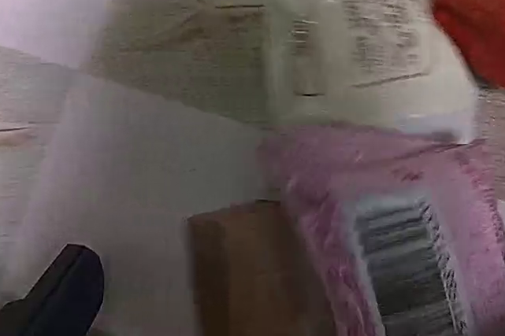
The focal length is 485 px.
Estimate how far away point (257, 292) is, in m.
0.118
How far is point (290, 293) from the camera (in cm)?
11.9
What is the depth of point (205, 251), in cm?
11.9
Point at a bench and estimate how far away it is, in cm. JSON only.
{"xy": [6, 43], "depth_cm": 12.7}
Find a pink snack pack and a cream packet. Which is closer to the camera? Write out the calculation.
Pink snack pack: at (407, 311), depth ≈ 9.1 cm
Cream packet: at (353, 12), depth ≈ 13.7 cm
Depths: 9.1 < 13.7
Answer: pink snack pack
